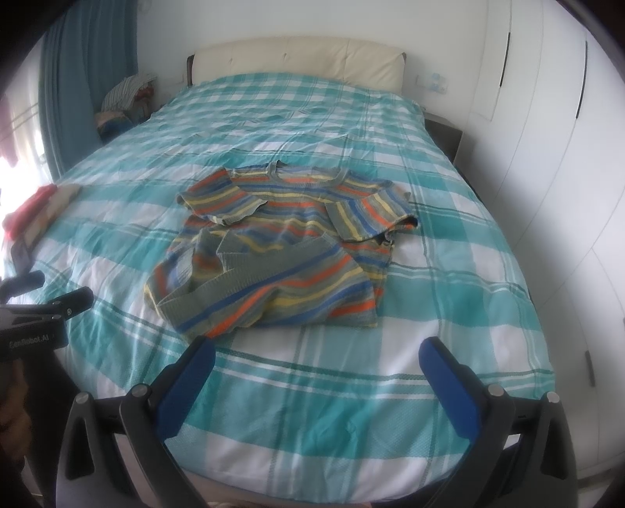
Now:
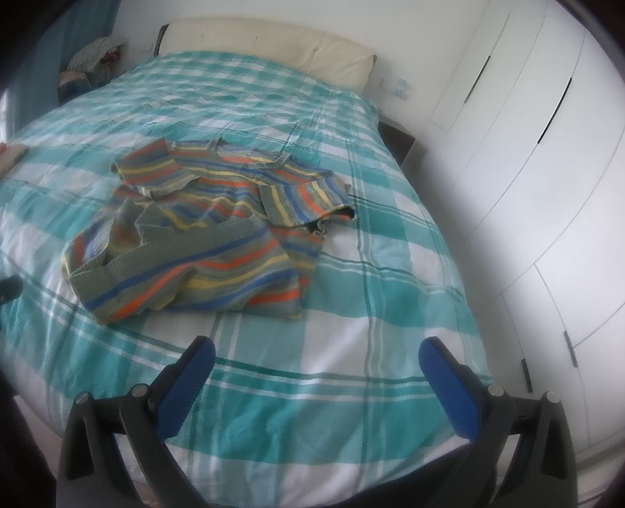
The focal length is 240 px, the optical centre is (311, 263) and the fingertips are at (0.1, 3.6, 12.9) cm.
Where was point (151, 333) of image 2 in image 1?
[240, 349]
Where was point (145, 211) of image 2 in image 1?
[223, 240]
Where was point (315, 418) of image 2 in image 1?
[390, 415]
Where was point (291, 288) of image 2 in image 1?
[368, 298]
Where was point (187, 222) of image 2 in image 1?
[264, 246]
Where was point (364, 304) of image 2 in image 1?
[433, 308]
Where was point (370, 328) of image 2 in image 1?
[440, 330]
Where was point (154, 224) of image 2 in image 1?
[234, 251]
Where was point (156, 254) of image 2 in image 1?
[239, 278]
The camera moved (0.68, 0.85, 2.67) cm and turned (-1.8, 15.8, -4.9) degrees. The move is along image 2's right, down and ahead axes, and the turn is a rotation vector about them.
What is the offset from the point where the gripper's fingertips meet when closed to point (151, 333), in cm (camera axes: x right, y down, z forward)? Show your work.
Same point in image 1: (240, 349)
Lens distortion: too large to triangulate
Depth ≈ 19.2 cm
Right of the camera ≈ -16.0 cm
Down from the camera ≈ 7.0 cm
Offset = (right, down, depth) - fingertips = (-16.0, 7.0, 19.2) - (0.1, 3.6, 12.9) = (-16.1, 3.4, 6.3) cm
If I closed now, would that point be between the fingertips? no
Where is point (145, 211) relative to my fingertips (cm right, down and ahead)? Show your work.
Same point in image 1: (223, 240)
Lens distortion: too large to triangulate
Depth ≈ 21.8 cm
Right of the camera ≈ -18.8 cm
Down from the camera ≈ -5.8 cm
Offset = (right, down, depth) - fingertips = (-18.8, -5.8, 21.8) - (0.1, 3.6, 12.9) = (-18.9, -9.4, 8.9) cm
If I closed now, would that point be between the fingertips? no
